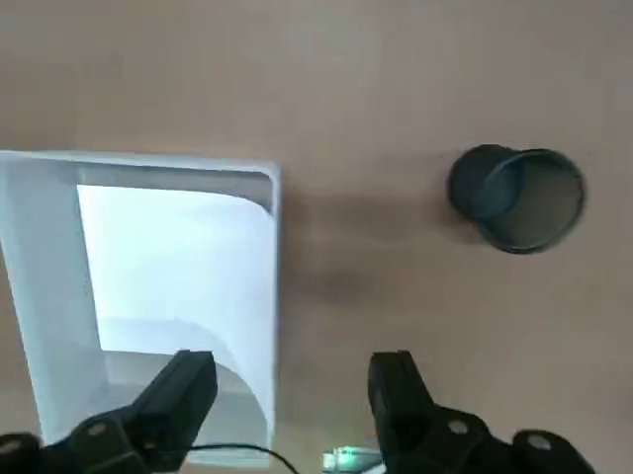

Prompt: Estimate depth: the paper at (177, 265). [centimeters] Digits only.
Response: 44.1

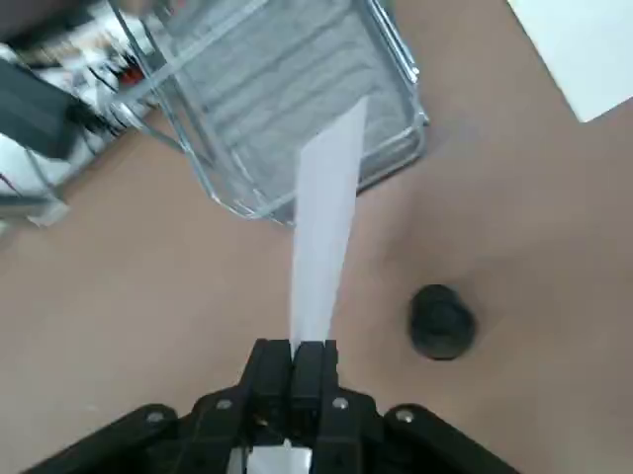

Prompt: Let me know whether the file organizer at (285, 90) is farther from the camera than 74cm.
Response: No.

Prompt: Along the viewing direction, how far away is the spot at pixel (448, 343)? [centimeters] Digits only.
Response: 50.5

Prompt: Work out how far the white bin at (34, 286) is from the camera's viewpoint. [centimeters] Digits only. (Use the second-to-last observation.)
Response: 37.5

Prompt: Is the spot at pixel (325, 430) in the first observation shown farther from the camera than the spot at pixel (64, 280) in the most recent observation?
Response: No.

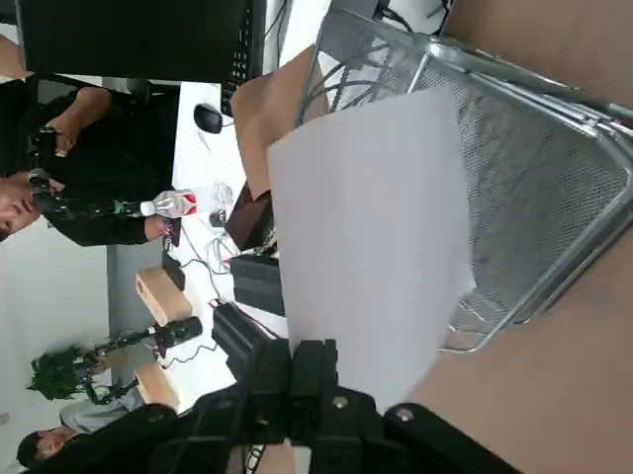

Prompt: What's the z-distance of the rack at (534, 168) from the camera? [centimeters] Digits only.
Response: 34.7

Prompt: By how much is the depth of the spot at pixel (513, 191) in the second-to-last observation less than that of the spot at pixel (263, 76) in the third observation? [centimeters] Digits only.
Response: 23.6

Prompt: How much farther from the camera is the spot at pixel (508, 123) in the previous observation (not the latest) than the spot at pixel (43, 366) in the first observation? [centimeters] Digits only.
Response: 15.7

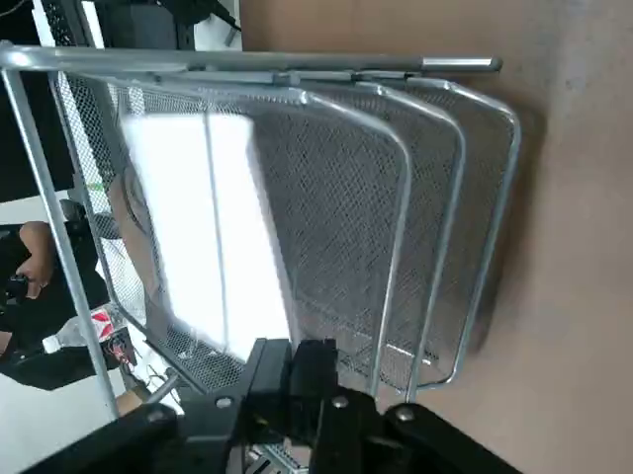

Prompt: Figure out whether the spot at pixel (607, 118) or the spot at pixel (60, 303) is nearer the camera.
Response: spot at pixel (607, 118)

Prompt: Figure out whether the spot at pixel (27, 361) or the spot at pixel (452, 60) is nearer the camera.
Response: spot at pixel (452, 60)

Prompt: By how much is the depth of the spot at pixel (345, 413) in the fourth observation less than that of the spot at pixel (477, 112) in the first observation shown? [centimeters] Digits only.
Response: 28.3

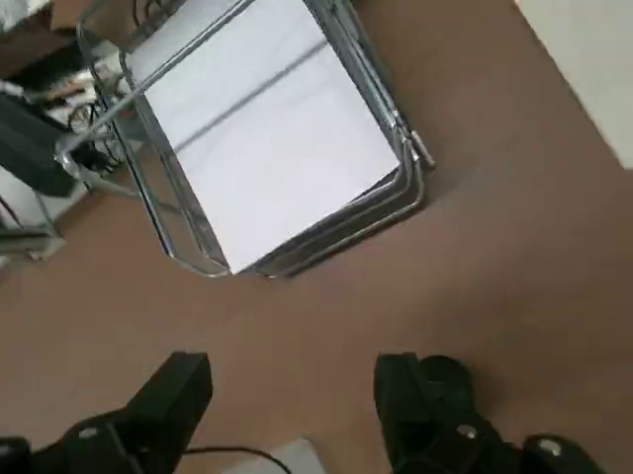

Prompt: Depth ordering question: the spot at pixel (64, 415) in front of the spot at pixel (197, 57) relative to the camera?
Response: No.

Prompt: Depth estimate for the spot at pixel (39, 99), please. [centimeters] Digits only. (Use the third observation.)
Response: 151.4

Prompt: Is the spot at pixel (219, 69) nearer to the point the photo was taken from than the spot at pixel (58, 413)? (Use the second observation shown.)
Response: Yes.

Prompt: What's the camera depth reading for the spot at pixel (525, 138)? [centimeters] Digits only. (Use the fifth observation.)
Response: 45.9

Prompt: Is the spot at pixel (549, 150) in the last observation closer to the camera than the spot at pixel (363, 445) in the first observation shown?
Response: Yes.

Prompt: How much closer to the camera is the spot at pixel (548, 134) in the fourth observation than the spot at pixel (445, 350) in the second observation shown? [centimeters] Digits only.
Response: 23.9

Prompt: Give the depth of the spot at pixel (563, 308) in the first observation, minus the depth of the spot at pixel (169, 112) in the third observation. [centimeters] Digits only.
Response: -112.6

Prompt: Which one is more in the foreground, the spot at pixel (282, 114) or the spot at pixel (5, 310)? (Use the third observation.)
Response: spot at pixel (282, 114)

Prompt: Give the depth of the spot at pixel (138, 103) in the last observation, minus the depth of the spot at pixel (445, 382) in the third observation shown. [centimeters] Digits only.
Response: -20.3

